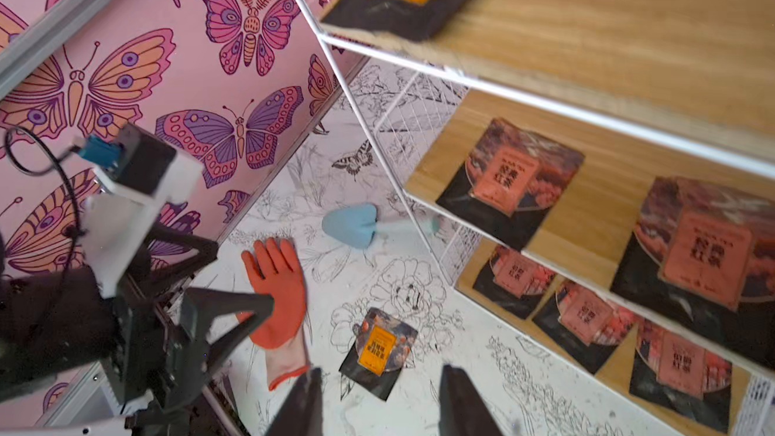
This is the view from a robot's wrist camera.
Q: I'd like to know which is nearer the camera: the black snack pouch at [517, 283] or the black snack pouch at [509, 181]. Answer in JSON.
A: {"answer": "black snack pouch at [509, 181]"}
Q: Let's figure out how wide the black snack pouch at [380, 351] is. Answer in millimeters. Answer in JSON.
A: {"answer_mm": 73}
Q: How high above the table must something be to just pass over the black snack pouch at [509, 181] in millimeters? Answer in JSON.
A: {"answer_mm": 255}
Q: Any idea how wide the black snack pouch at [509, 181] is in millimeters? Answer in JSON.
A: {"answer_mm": 77}
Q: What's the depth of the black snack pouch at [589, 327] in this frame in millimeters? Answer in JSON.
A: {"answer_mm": 446}
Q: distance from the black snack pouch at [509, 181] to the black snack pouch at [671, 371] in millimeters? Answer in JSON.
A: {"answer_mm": 282}
